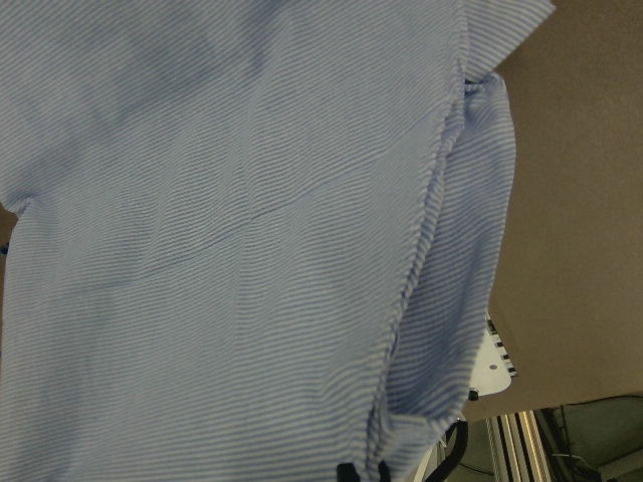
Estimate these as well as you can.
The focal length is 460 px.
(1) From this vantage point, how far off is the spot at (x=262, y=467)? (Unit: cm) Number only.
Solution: 17.1
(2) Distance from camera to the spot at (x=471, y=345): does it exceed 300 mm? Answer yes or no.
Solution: No
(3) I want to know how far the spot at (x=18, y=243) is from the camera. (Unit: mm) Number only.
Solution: 293
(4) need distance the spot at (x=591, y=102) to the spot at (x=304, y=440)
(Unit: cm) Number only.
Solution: 26.0
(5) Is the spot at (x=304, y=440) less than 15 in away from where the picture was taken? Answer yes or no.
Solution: Yes
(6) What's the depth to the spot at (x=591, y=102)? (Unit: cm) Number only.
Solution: 28.4
